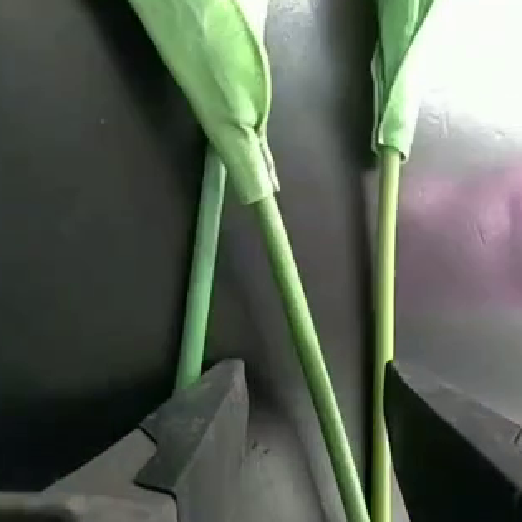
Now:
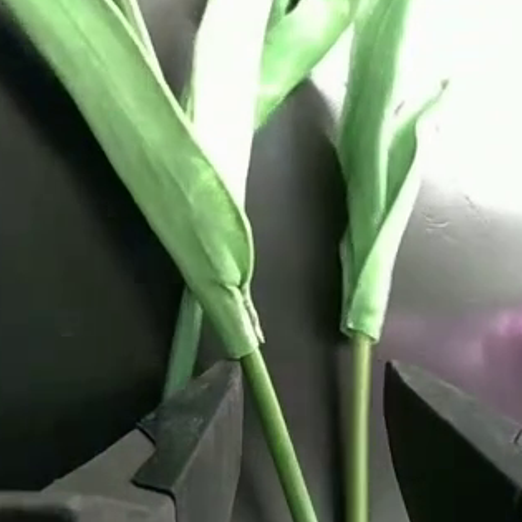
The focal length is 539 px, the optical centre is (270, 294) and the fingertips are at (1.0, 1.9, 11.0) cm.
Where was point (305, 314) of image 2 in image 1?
[334, 139]
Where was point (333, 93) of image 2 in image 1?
out of view
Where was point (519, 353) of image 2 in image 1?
out of view
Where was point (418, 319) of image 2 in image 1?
[444, 181]
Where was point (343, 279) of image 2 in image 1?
[374, 95]
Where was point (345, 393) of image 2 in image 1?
[373, 215]
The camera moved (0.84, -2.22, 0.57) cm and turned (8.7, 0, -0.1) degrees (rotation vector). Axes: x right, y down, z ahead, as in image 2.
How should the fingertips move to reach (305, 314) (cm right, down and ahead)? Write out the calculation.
In image 1: (334, 139)
Lens distortion: small
With the camera's turn undone = (334, 139) rotated by (-8.7, 0, 0.1) degrees = (332, 225)
Shift in y = 225 − 314 = -89 px
Pixels from centre = 225 − 294 = -69 px
Depth = (focal length × move down − pixels from centre × move ahead) / shift = (539 × (-2.22) − (-69) × 0.57) / (-89) = (-1196.58 − (-39.33)) / (-89) = -1157.25 / (-89) = 13.0 cm
Right of the camera = (x − centre x) × depth / focal length = (305 − 270) × 13.0 / 539 = 0.8 cm
Down from the camera = (y − centre y) × depth / focal length = (314 − 294) × 13.0 / 539 = 0.5 cm
Offset = (right, down, depth) − fingertips = (0.8, 0.5, 13.0) − (1.0, 1.9, 11.0) = (-0.2, -1.4, 2.0) cm
Would closing now pinch that exact spot? no
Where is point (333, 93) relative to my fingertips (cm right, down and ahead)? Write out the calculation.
In image 1: out of view, so can't triangulate
Estimated depth ≈ 15.0 cm
Right of the camera = (x − centre x) × depth / focal length = (333 − 270) × 15.0 / 539 = 1.8 cm
Down from the camera = (y − centre y) × depth / focal length = (93 − 294) × 15.0 / 539 = -5.6 cm
Offset = (right, down, depth) − fingertips = (1.8, -5.6, 15.0) − (1.0, 1.9, 11.0) = (0.8, -7.5, 4.0) cm
Would closing now pinch that exact spot? no
